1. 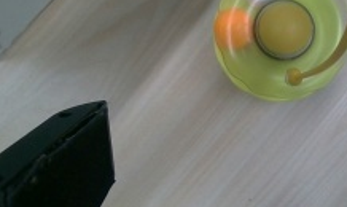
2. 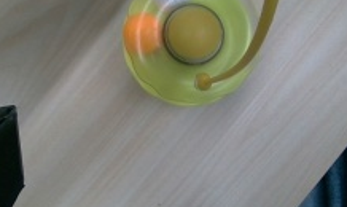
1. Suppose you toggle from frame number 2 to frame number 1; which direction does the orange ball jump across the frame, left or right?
right
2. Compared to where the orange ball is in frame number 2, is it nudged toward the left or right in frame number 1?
right
